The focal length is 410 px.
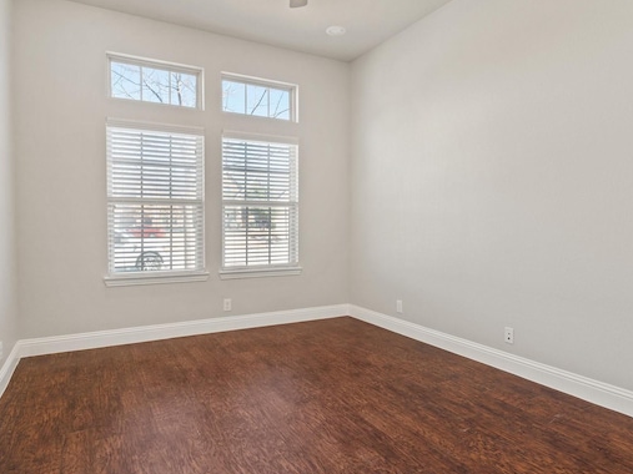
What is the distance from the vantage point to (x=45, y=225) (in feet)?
11.5

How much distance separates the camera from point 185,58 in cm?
407

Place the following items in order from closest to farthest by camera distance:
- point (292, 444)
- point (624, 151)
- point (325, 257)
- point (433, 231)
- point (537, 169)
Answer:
point (292, 444) < point (624, 151) < point (537, 169) < point (433, 231) < point (325, 257)

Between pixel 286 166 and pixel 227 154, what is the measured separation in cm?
72

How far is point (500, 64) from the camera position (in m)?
3.27

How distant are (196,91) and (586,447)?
13.9ft

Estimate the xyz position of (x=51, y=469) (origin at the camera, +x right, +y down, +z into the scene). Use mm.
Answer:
(-1246, 1094, 1887)

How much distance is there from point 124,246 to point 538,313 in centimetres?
360

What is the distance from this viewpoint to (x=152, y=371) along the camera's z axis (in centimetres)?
318

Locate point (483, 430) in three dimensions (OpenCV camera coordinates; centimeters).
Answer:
(93, 108, 231)

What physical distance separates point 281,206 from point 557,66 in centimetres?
288

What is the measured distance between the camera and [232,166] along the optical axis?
4356 millimetres

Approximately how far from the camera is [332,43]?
4.48 metres

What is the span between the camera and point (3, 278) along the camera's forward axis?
9.46 ft

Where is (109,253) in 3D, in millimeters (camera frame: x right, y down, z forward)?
(-1955, 158, 3773)

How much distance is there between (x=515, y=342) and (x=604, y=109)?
176 cm

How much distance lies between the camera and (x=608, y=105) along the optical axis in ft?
8.55

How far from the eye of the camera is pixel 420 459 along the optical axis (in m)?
2.02

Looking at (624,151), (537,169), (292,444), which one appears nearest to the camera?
(292,444)

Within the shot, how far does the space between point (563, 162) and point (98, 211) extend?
151 inches

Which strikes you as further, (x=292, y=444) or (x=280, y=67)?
(x=280, y=67)

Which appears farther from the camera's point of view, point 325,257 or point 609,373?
point 325,257

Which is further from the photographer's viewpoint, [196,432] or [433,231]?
[433,231]
